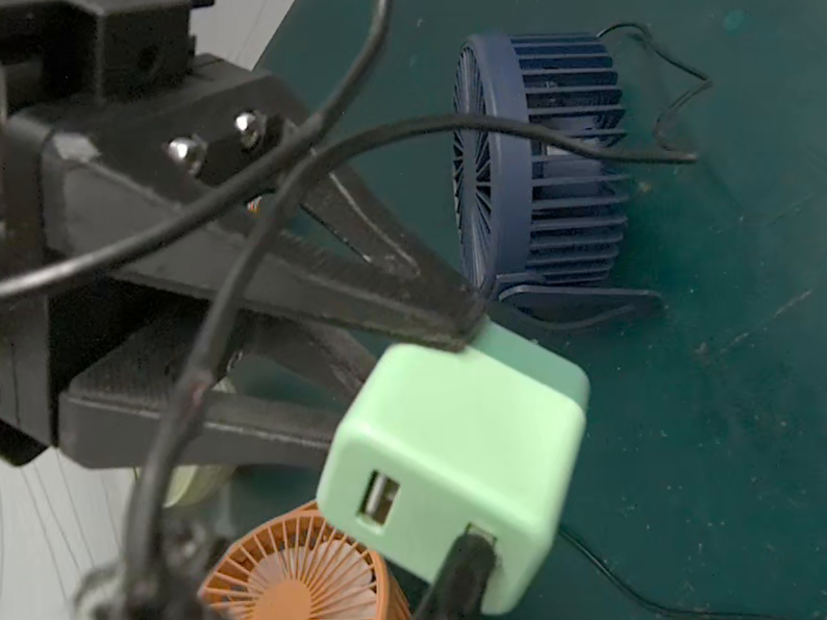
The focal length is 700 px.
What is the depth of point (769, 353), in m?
0.34
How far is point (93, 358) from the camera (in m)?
0.15
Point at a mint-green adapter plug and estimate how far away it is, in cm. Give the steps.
Pixel: (459, 428)
Opposite edges: (402, 566), (523, 339)
Size in the image = √((523 - 402)² + (566 - 339)²) = 257 px
Real size ≈ 4.6 cm
Depth = focal length · real size / size in the image = 700 · 4.6 / 257 = 12.5 cm
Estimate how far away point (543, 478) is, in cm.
11.5
